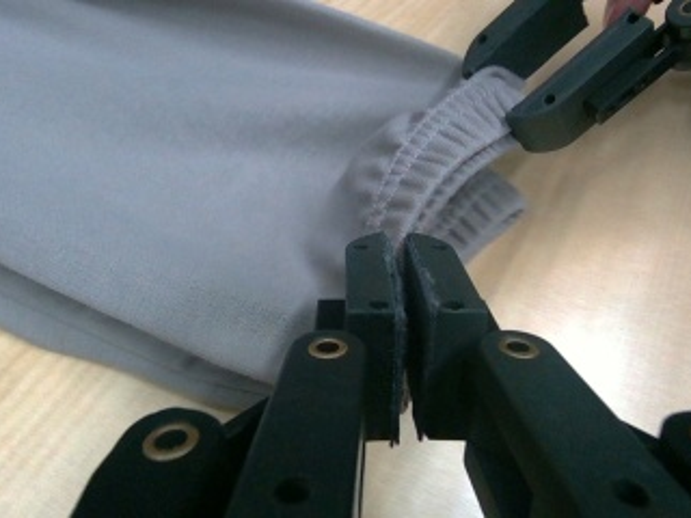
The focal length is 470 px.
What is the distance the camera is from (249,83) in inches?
7.46

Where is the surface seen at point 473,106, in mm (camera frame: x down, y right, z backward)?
(-43, 36, -132)

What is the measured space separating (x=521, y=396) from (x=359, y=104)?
0.146 meters

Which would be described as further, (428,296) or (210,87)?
(210,87)

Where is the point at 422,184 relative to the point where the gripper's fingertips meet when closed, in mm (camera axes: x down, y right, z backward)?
(-27, 9, -8)

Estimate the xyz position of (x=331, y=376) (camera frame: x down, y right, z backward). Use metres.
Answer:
(0.016, -0.002, -0.065)

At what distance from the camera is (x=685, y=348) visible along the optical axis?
0.503 ft

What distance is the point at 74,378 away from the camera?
140mm

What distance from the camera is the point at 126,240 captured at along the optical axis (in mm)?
152

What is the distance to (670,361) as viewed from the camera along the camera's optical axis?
0.496 feet

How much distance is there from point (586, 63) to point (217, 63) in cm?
13.9

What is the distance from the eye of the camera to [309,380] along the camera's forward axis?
0.064 metres

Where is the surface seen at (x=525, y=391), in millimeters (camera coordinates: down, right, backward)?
(17, 23, -60)

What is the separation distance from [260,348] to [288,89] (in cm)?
11.1

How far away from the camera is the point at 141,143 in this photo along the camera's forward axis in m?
0.178

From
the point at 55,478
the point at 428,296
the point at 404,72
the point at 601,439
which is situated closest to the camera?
the point at 601,439

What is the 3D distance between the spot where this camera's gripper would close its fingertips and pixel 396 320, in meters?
0.037

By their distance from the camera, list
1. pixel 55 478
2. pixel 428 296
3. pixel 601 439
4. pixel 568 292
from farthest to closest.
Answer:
pixel 568 292
pixel 55 478
pixel 428 296
pixel 601 439

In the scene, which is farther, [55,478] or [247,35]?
[247,35]

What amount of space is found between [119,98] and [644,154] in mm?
219

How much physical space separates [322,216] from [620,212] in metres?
0.118

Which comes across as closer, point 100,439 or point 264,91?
point 100,439

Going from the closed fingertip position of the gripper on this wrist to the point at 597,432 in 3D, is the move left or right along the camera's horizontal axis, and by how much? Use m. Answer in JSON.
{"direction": "right", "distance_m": 0.017}

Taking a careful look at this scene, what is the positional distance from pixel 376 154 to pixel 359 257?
0.164 feet

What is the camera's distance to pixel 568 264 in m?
0.169

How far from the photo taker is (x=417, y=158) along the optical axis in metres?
0.124

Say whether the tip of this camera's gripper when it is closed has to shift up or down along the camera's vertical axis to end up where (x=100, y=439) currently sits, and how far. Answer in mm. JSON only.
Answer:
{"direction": "down", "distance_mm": 44}
